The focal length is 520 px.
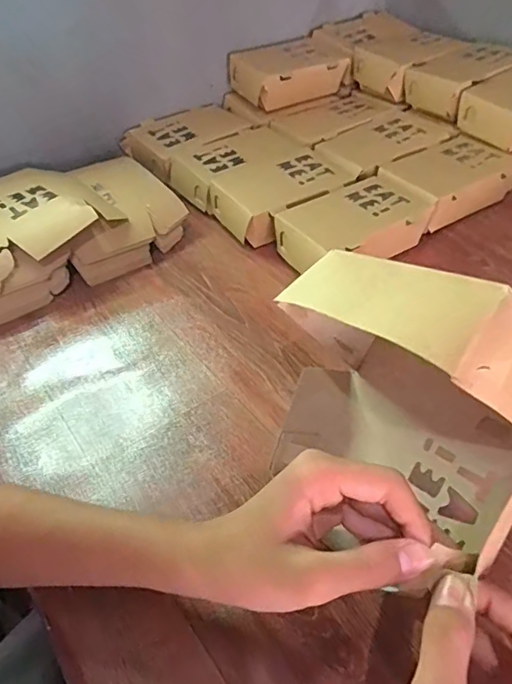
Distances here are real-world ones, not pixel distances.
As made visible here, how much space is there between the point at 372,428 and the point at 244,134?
0.494 metres

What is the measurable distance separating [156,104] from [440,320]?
2.603 ft

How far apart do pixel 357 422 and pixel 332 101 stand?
1.939 feet

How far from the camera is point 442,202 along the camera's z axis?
578 millimetres

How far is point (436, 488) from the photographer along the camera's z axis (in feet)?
1.006

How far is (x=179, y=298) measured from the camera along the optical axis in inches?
21.44

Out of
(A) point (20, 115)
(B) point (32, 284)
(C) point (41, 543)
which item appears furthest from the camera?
(A) point (20, 115)

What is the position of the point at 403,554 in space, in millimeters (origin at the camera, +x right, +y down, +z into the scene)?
(69, 100, 247)

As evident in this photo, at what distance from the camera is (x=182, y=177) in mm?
667

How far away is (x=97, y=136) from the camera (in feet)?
2.869

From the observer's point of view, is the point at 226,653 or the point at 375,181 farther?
the point at 375,181

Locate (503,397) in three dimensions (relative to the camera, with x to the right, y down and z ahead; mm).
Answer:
(107, 24, 229)

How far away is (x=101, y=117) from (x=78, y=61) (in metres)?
0.095

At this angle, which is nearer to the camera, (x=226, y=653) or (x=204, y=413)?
(x=226, y=653)

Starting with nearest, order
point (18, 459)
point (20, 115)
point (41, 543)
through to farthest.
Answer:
point (41, 543), point (18, 459), point (20, 115)

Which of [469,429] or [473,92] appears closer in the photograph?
[469,429]

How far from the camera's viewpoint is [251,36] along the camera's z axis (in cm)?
88.8

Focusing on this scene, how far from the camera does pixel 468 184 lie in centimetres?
60.2

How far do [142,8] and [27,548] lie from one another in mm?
788

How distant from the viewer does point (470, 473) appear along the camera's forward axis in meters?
0.294

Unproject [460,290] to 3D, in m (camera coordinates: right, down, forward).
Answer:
(0.092, -0.023, 0.239)

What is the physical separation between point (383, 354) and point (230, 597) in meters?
0.186

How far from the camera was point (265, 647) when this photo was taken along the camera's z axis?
30.5 cm
